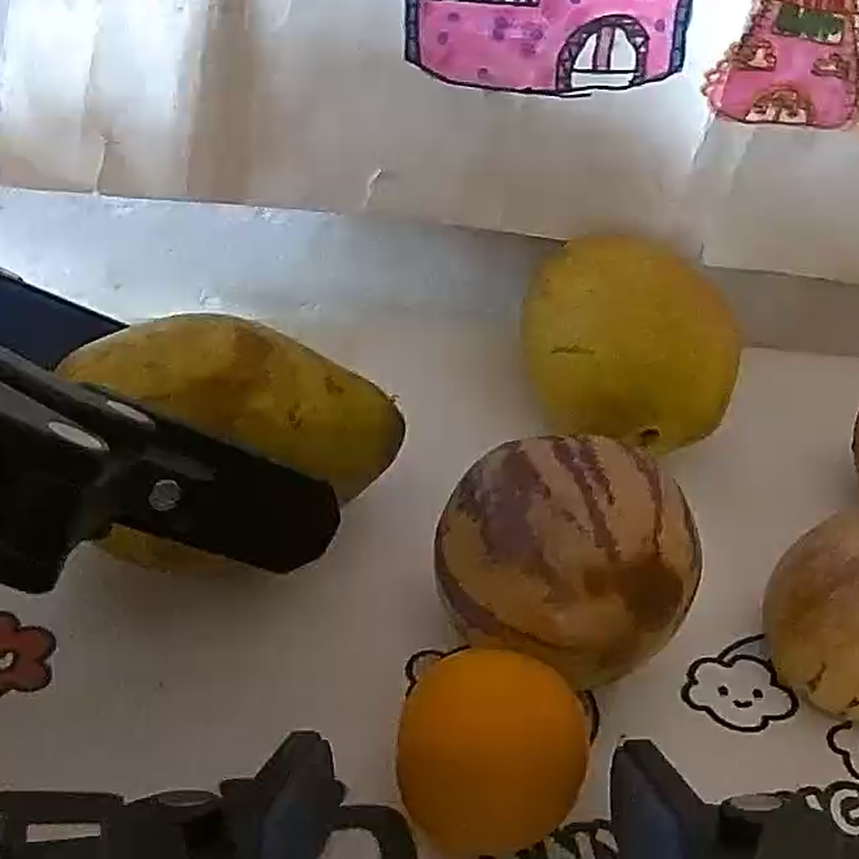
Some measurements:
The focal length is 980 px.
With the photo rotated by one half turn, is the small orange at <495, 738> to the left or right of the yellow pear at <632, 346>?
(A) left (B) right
(B)
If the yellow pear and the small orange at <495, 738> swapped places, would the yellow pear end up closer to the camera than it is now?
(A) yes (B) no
(A)
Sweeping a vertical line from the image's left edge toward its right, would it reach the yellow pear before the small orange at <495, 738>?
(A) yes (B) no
(B)
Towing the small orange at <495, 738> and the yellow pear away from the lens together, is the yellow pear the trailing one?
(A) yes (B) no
(B)
